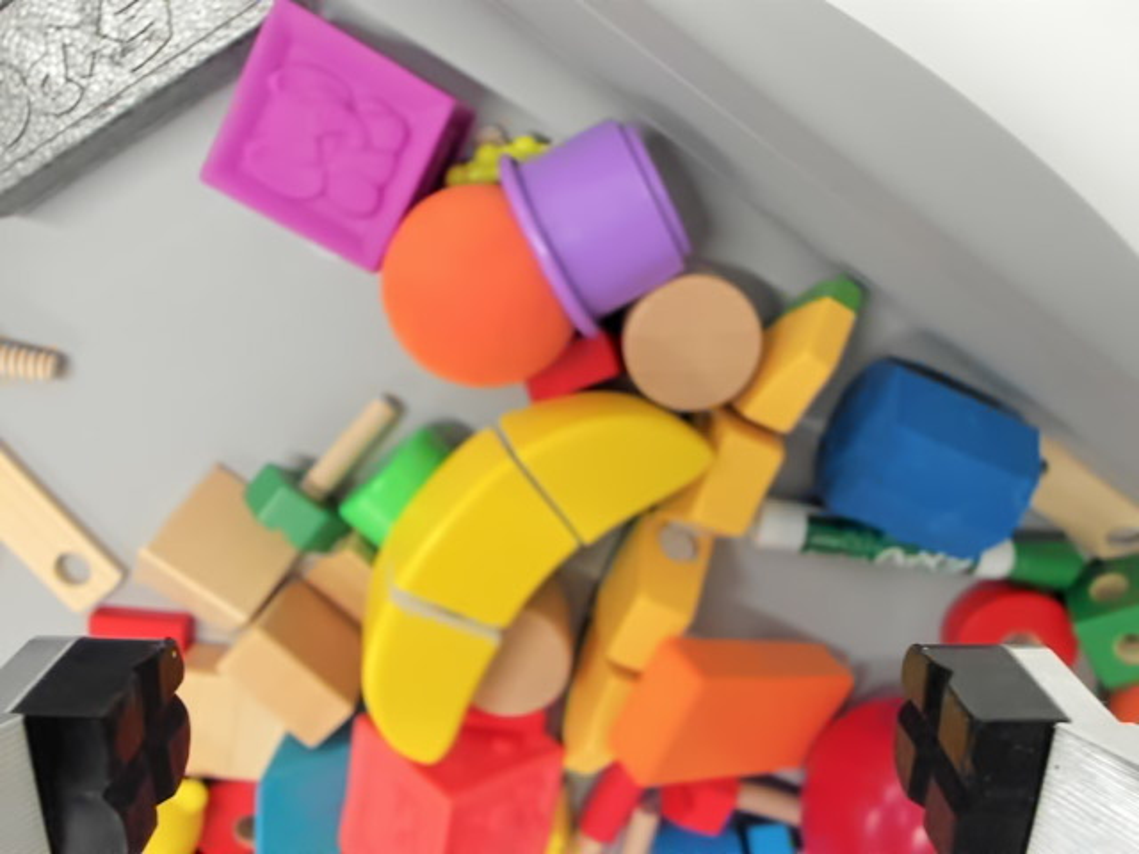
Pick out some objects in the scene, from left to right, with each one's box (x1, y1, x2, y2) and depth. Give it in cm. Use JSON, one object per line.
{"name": "silver embossed metal box", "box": [0, 0, 272, 215], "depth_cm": 27.3}
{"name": "red block", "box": [89, 607, 194, 655], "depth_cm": 34.8}
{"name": "wooden cube", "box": [137, 466, 297, 630], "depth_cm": 32.5}
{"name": "wooden cube", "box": [178, 642, 285, 781], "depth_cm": 35.0}
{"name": "magenta square block", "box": [203, 0, 472, 270], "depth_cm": 25.4}
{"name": "wooden cube", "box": [219, 582, 361, 747], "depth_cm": 31.9}
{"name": "blue block", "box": [254, 726, 351, 854], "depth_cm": 32.2}
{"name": "red block", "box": [340, 715, 562, 854], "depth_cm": 30.9}
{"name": "yellow toy banana", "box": [363, 391, 712, 763], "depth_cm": 26.9}
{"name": "orange ball", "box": [381, 185, 573, 386], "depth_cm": 25.0}
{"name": "purple plastic cup", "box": [500, 121, 691, 336], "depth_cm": 24.9}
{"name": "red block", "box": [527, 333, 623, 402], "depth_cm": 29.1}
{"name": "red block", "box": [578, 763, 646, 843], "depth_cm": 36.1}
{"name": "orange block", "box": [610, 639, 854, 786], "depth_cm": 29.6}
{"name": "red block", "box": [660, 777, 740, 836], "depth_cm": 34.2}
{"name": "green marker", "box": [751, 500, 1086, 589], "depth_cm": 33.2}
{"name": "blue block", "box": [817, 359, 1043, 557], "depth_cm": 28.6}

